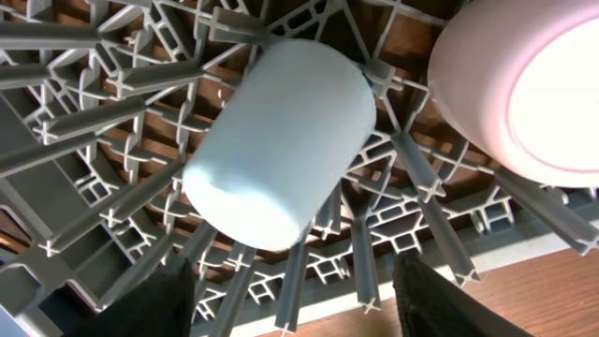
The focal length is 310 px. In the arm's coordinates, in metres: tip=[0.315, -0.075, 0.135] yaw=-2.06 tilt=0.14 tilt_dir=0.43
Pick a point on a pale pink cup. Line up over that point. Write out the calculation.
Pale pink cup: pixel (515, 65)
Spot straight below the gripper: (304, 230)
Offset right in the picture ~ 0.061 m
Offset up in the picture ~ 0.063 m
Picture right, in the arm's axes = (cos(yaw), sin(yaw)) = (cos(-2.06), sin(-2.06)) = (-0.470, -0.883)
Picture up, in the arm's axes = (-sin(yaw), cos(yaw)) = (0.883, -0.470)
Move = offset right * picture right + offset up * picture up = 0.061 * (-0.470, -0.883) + 0.063 * (0.883, -0.470) = (0.027, -0.083) m
New position = tip + move = (0.315, -0.075) + (0.027, -0.083) = (0.342, -0.158) m
Length of the move = sqrt(0.027**2 + (-0.083)**2) = 0.087 m
Lined up to begin with (within 0.02 m)? 0.087 >= 0.02, so no
